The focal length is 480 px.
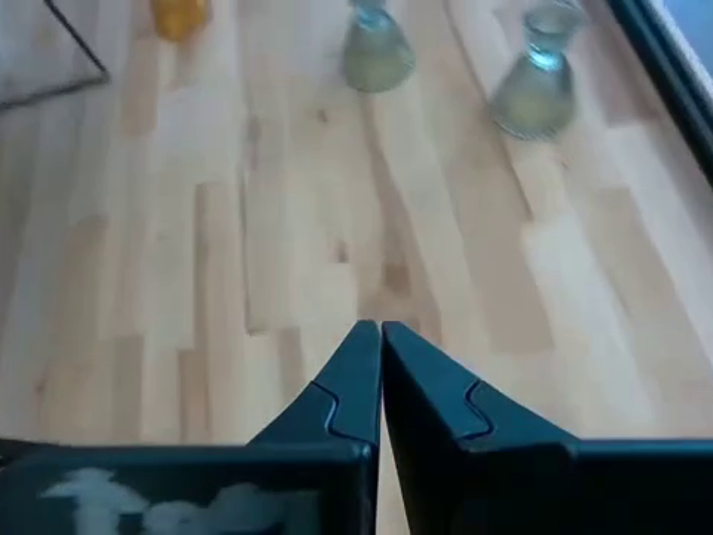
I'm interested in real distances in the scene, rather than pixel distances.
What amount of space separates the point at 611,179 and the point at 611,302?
103mm

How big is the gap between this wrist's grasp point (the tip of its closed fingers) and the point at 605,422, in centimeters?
26.5

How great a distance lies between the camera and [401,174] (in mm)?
412

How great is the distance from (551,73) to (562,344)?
205 millimetres

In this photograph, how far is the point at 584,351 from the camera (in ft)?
1.086

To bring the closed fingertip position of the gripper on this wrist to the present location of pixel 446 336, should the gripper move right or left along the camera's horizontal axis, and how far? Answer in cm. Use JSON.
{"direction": "right", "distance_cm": 5.7}

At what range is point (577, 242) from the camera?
14.29 inches

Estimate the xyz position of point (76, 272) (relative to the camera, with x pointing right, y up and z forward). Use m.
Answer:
(-0.252, -0.005, 0.424)

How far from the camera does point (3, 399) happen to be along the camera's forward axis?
0.382m

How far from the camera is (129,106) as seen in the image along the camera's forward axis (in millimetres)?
501

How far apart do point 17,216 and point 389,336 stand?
0.509m

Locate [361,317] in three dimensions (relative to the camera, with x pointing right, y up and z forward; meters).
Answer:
(0.004, -0.037, 0.365)

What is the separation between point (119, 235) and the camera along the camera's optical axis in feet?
1.419

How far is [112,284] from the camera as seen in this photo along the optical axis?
0.412m

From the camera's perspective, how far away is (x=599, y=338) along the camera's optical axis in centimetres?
33.3

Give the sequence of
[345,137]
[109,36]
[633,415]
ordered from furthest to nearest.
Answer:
[109,36], [345,137], [633,415]

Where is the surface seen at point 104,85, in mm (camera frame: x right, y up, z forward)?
(-280, 202, 522)

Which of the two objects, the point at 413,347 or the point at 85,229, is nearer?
the point at 413,347

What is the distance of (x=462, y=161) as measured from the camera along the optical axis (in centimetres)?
40.8

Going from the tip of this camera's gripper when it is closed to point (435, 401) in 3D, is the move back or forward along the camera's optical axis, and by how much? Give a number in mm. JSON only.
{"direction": "back", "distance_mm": 40}

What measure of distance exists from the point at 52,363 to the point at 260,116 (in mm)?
285

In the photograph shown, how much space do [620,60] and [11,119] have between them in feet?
2.065

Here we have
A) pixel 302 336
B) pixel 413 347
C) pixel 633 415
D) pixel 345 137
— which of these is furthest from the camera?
pixel 345 137

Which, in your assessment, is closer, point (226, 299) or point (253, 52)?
point (226, 299)

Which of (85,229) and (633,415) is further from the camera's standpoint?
(85,229)

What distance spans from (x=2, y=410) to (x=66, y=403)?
58mm

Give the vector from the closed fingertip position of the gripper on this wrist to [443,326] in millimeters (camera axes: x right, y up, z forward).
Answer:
(56, -25, 244)
